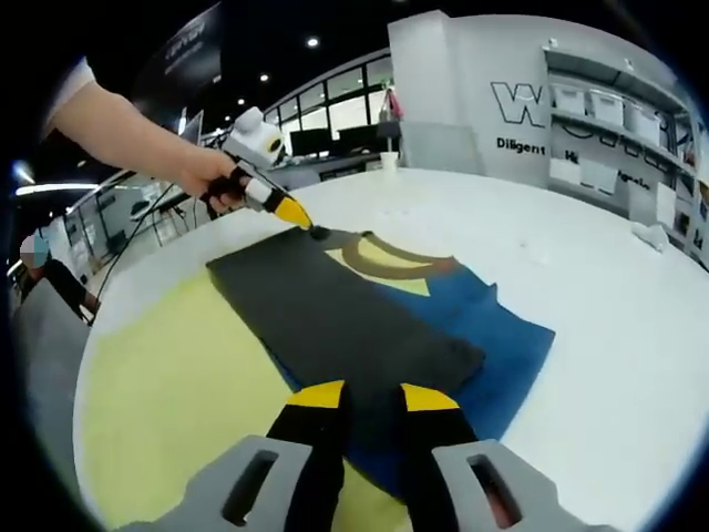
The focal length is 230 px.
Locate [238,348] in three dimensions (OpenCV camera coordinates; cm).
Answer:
(-10.1, 5.5, 15.7)

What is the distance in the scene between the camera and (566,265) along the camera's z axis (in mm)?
211

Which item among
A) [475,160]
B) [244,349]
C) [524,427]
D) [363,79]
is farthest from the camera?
[363,79]

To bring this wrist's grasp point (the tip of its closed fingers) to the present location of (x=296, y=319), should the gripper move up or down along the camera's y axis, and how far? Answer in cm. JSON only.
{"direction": "up", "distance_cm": 2.3}

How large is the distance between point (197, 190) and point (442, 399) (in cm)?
37.0

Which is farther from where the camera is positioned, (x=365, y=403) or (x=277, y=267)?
(x=277, y=267)

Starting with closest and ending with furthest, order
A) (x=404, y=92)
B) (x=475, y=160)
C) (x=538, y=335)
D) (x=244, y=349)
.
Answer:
(x=538, y=335), (x=244, y=349), (x=475, y=160), (x=404, y=92)

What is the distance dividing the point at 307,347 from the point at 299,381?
0.03 meters

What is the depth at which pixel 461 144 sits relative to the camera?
1011 mm

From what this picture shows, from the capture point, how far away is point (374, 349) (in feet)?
0.47

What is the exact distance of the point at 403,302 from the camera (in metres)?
0.18

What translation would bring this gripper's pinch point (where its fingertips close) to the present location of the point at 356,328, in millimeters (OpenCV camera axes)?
(-20, -20, 35)

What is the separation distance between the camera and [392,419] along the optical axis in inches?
4.01

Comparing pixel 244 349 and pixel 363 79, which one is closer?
pixel 244 349

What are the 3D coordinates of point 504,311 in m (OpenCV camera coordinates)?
(0.104, 0.026, 0.158)

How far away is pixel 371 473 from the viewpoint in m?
0.08

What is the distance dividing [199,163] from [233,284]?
0.18m

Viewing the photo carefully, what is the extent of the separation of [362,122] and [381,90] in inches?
26.30

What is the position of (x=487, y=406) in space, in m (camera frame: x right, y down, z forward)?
(0.062, 0.067, 0.098)

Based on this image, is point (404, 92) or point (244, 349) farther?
point (404, 92)

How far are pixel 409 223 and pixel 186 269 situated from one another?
1.210ft

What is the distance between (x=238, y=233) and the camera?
407 mm

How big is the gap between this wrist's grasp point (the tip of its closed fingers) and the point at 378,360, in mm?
12

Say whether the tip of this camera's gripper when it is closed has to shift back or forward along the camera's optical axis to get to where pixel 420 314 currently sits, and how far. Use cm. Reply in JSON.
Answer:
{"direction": "forward", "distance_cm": 4.1}

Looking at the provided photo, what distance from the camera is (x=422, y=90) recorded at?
1844 mm

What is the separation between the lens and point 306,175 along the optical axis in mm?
2097

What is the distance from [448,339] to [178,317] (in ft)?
0.87
